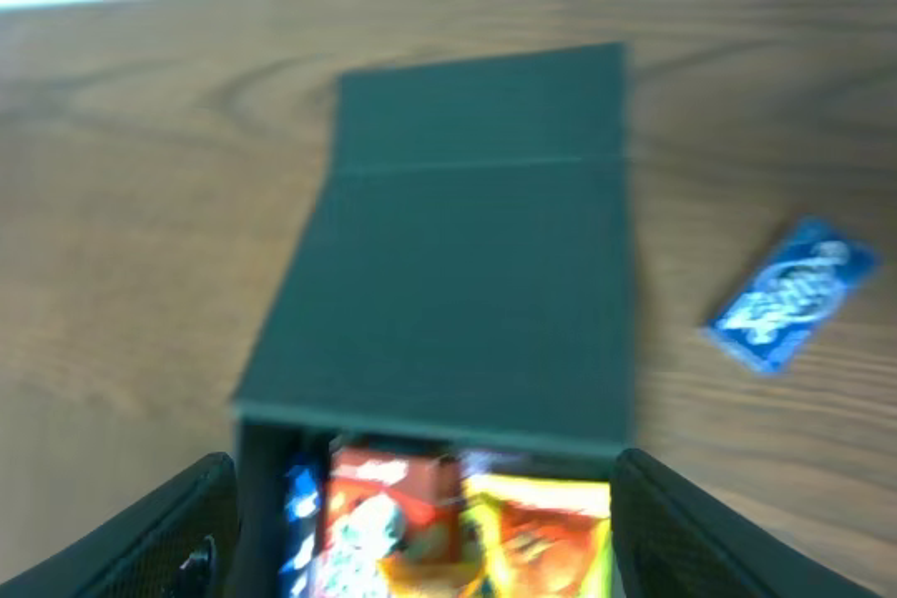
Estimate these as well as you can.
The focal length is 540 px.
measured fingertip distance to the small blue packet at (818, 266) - 27 cm
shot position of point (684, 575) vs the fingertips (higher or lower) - lower
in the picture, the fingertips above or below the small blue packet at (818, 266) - below
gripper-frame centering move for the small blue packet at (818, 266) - right: 20 cm, down: 3 cm
